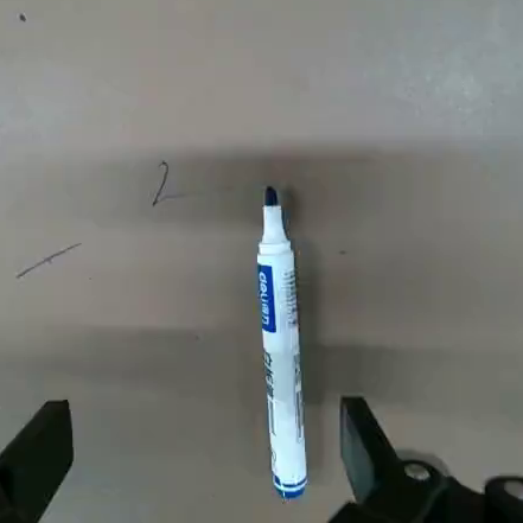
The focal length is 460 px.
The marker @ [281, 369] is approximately 1.4 cm in width.
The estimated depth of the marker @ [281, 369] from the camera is 17.5 cm.
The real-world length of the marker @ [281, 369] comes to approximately 12.8 cm.
